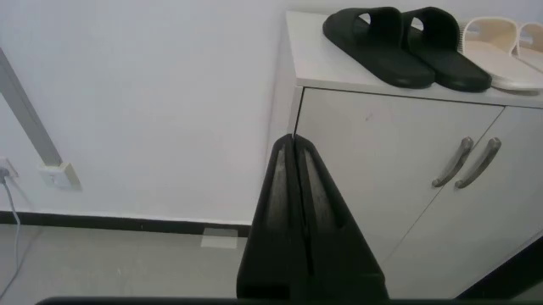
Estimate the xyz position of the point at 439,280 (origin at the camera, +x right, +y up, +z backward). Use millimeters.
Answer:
(376, -273, -594)

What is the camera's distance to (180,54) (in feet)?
1.669

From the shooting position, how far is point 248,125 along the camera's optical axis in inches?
23.84

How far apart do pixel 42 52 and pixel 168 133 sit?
0.861 ft

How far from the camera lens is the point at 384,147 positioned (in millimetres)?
329

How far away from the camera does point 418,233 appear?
45.9cm

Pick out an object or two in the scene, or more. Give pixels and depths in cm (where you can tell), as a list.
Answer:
- black slippers [399, 47]: 33.3 cm
- wall socket [4, 169]
- handles [459, 159]: 33.6 cm

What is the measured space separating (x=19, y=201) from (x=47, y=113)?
1.176ft

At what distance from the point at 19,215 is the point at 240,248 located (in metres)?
0.644

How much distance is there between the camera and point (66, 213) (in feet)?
2.600

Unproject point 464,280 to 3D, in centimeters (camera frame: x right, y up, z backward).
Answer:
(43.1, -27.4, -59.1)

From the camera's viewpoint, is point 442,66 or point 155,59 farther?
point 155,59

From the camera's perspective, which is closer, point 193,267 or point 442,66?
point 442,66

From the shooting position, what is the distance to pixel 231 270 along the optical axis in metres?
0.802

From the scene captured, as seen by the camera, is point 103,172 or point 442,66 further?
point 103,172

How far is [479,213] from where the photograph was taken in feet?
1.400

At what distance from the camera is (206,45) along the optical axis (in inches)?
19.65

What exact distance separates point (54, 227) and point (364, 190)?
905mm
